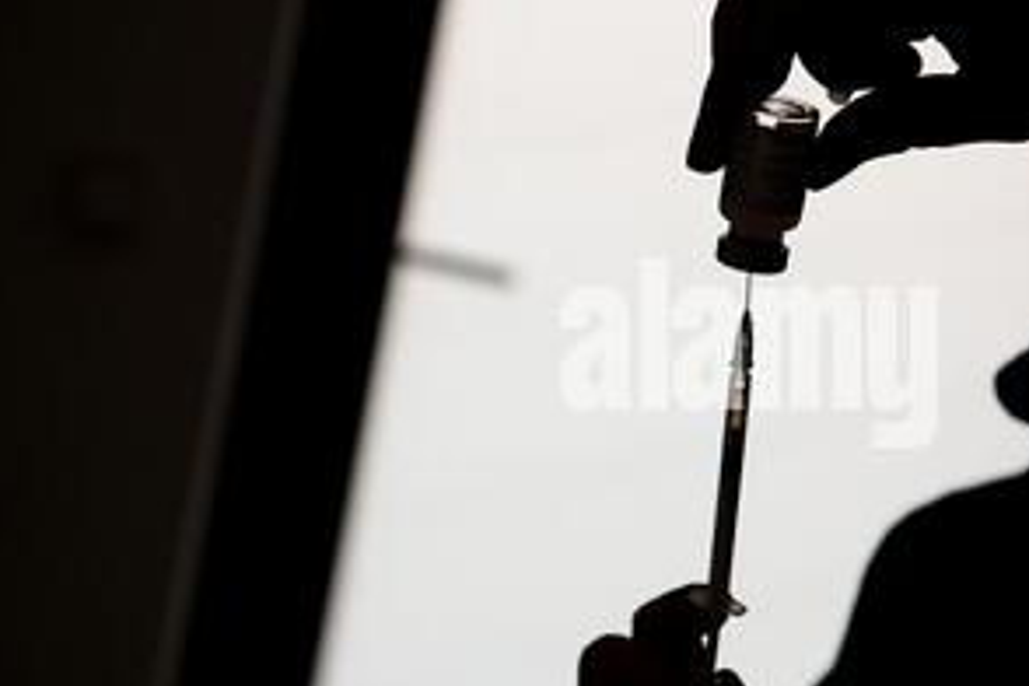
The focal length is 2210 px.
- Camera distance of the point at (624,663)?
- ~18.0 inches
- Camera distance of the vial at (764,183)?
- ~17.7 inches
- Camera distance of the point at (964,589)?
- ~19.9 inches
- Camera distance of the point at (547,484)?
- ~26.0 inches
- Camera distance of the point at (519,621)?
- ~25.9 inches
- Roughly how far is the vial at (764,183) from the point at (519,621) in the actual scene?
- ~9.7 inches
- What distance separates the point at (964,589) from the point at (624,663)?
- ~3.5 inches
